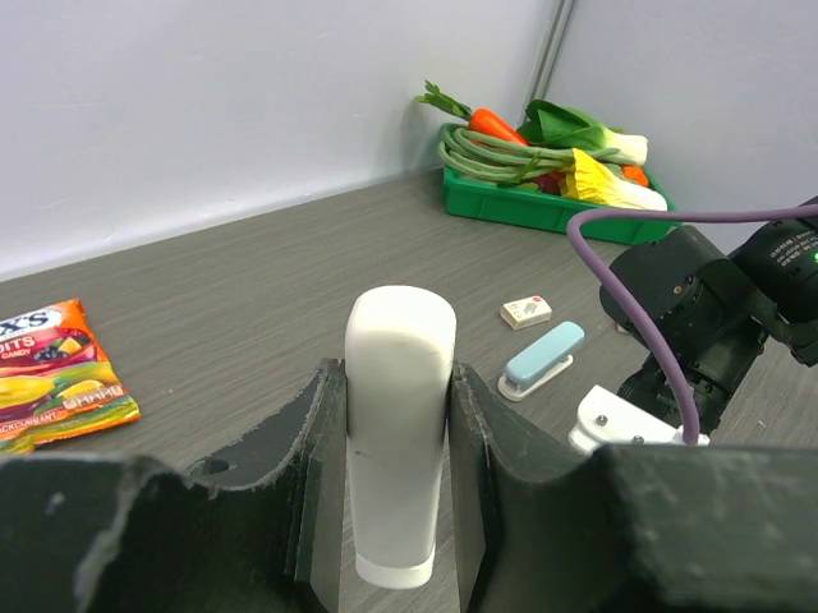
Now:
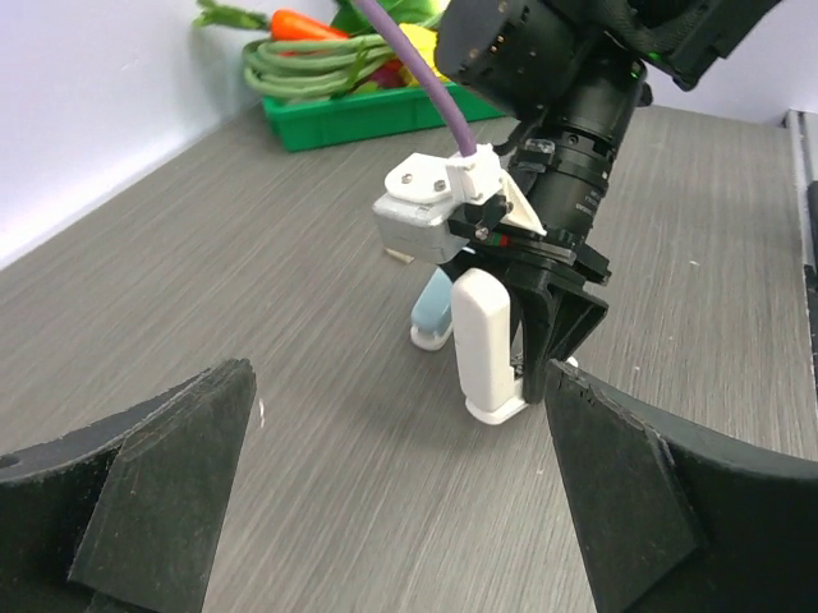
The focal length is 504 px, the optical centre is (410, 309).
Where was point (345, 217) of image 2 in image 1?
[476, 278]
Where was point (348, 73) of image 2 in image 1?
[518, 171]
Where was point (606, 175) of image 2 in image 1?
moved
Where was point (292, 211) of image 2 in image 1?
[436, 258]
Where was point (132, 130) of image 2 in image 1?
[340, 159]
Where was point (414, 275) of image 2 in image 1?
[517, 339]
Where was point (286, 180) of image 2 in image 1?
[439, 234]
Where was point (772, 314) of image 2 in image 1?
out of view
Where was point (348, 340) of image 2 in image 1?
hidden
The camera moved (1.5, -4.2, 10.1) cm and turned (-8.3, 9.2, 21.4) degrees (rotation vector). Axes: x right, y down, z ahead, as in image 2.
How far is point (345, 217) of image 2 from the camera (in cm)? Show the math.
In image 1: (476, 278)
Lens distortion: small
With the camera's turn undone = (476, 278) rotated by (8.3, -9.2, -21.4) degrees = (367, 198)
Disparity in x = 367 - 345 = 22 px
Pixels from centre = 367 - 410 = -43 px
Depth = (focal length * move right - pixels from centre * move ahead) / disparity = (504 * 1.5 - (-43) * 10.1) / 22 = (756 - (-434.3)) / 22 = 1190.3 / 22 = 54.1 cm
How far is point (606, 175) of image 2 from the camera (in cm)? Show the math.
In image 1: it moved, so can't triangulate
Depth by eye ~ 28.1 cm
